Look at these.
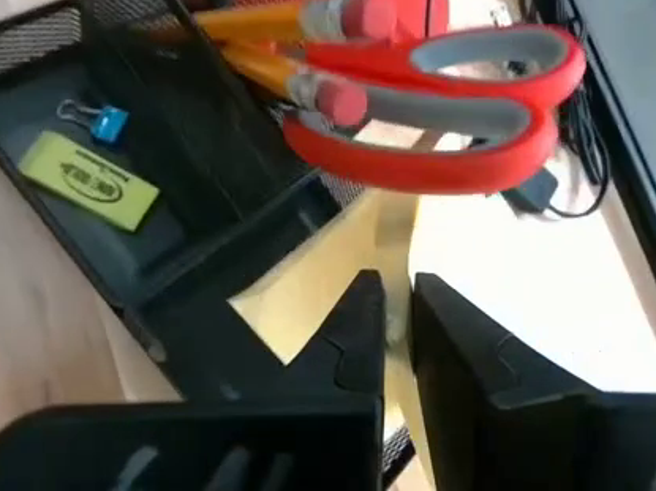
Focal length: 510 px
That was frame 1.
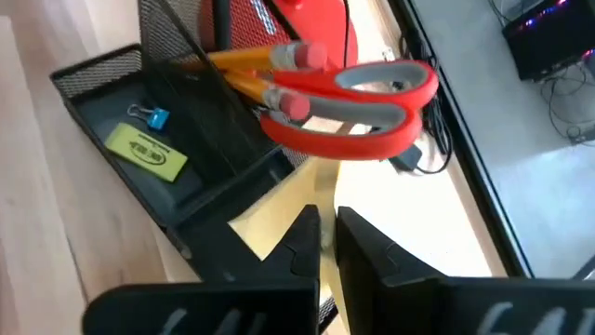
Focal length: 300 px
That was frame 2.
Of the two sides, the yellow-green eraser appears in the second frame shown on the left.
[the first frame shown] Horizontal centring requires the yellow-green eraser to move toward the right.
